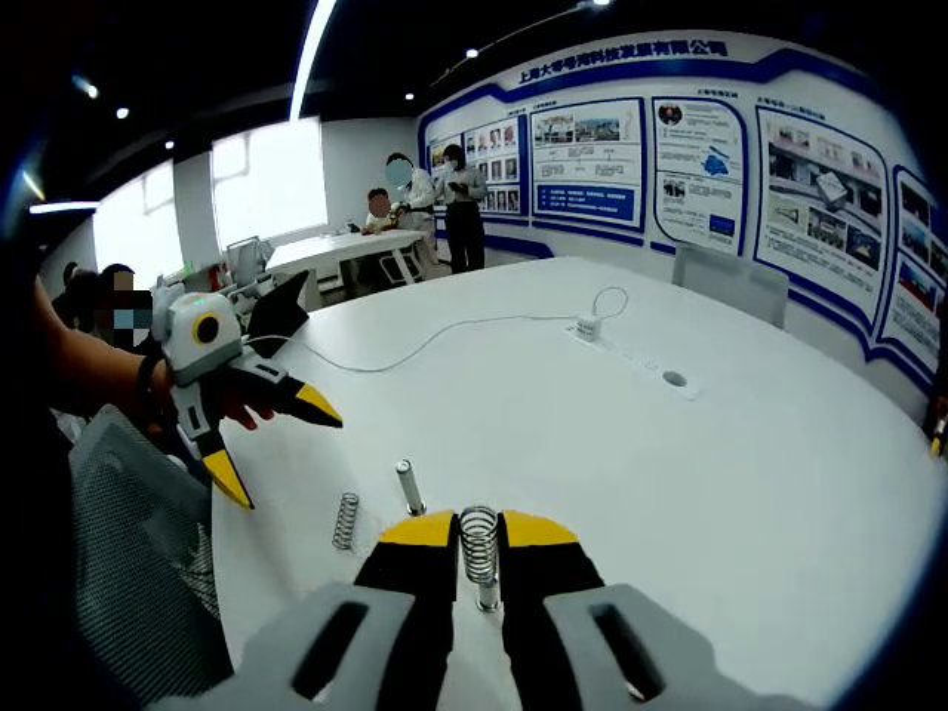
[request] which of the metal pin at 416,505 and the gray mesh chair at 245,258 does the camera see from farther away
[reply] gray mesh chair
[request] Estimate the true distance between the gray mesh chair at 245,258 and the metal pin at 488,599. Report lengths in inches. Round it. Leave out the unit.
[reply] 120
